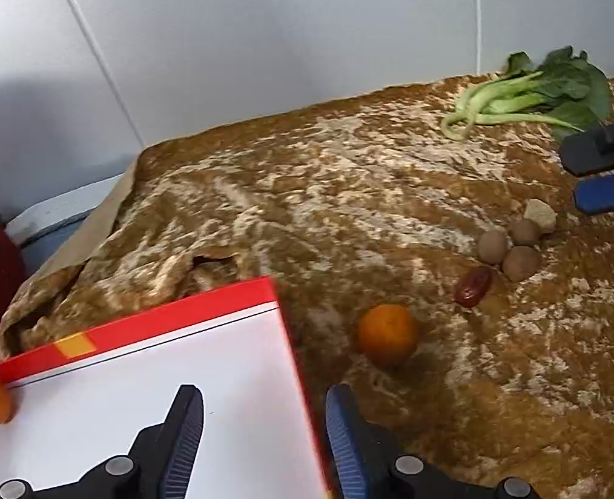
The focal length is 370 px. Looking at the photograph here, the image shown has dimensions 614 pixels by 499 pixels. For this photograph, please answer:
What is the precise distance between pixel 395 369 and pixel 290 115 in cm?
28.4

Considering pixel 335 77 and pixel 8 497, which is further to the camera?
pixel 335 77

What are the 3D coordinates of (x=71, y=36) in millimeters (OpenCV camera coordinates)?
(-213, -214, 261)

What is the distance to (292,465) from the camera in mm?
156

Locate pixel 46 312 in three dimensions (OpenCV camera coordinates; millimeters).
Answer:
(-200, 43, 234)

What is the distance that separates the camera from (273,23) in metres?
0.311

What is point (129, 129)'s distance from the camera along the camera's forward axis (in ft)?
1.156

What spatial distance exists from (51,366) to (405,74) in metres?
0.433

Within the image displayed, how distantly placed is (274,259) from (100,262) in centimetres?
14.5

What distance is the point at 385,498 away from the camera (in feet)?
0.218

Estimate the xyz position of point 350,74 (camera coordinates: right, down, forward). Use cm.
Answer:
(5.0, -18.8, 36.7)

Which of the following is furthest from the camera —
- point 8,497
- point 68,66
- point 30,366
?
point 68,66

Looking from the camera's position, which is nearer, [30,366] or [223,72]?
[30,366]

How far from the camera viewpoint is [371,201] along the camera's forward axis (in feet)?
0.925

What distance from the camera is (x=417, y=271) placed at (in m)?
0.240

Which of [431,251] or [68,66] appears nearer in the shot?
[431,251]

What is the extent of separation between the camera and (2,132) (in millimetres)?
297

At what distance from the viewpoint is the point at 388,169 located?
30.5 cm

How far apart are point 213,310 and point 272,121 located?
0.790 feet

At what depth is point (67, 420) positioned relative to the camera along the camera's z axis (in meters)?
0.186

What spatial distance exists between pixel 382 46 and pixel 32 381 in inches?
17.48

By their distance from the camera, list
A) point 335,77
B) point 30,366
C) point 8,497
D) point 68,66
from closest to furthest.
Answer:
1. point 8,497
2. point 30,366
3. point 68,66
4. point 335,77

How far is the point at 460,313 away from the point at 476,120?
8.70 inches
